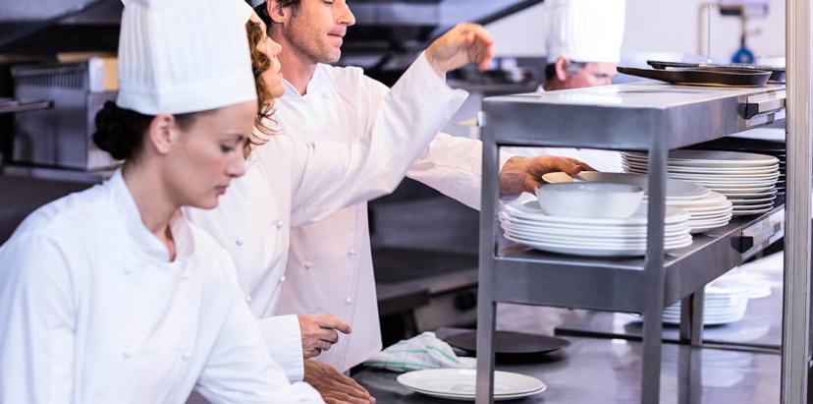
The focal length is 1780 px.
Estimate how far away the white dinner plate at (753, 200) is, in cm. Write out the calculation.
Edge pixels: (727, 199), (776, 198)
True size ≈ 8.5 cm
Size in pixels = sqrt((776 - 727)^2 + (199 - 198)^2) = 49 px
Depth = focal length * true size / size in pixels = 1780 * 8.5 / 49 = 308.8 cm
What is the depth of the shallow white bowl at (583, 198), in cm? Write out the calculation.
Edge pixels: (536, 197), (643, 200)
True size ≈ 15.8 cm
Size in pixels = sqrt((643 - 536)^2 + (200 - 197)^2) = 107 px
Depth = focal length * true size / size in pixels = 1780 * 15.8 / 107 = 262.8 cm
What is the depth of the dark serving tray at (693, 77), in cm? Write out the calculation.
Edge pixels: (619, 72), (769, 77)
True size ≈ 26.9 cm
Size in pixels = sqrt((769 - 619)^2 + (77 - 72)^2) = 150 px
Depth = focal length * true size / size in pixels = 1780 * 26.9 / 150 = 319.2 cm
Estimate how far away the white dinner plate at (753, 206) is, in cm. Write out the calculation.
Edge pixels: (732, 207), (773, 206)
True size ≈ 7.2 cm
Size in pixels = sqrt((773 - 732)^2 + (207 - 206)^2) = 41 px
Depth = focal length * true size / size in pixels = 1780 * 7.2 / 41 = 312.6 cm
